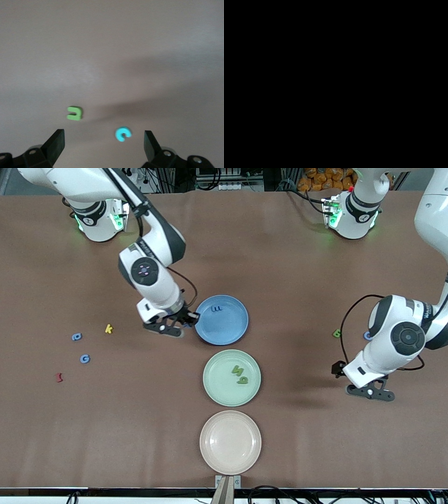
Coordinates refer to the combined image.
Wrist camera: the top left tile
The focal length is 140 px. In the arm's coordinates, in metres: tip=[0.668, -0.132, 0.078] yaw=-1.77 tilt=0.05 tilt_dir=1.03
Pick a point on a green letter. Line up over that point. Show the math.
Green letter: at (75, 114)
Spot straight below the gripper: (109, 116)
Offset right in the picture ≈ -0.064 m
Offset up in the picture ≈ 0.002 m
Picture right, in the arm's axes = (cos(yaw), sin(yaw)) = (cos(-1.77), sin(-1.77)) = (-0.198, -0.980)
Picture up, in the arm's axes = (-sin(yaw), cos(yaw)) = (0.980, -0.198)
Move = offset right × picture right + offset up × picture up = -0.064 × (-0.198, -0.980) + 0.002 × (0.980, -0.198) = (0.015, 0.062) m
Target = tip + move = (0.668, -0.132) + (0.015, 0.062) = (0.683, -0.070) m
Length of the move = √(0.015² + 0.062²) = 0.064 m
Lined up before moving (within 0.02 m)? 0.064 ≥ 0.02, so no
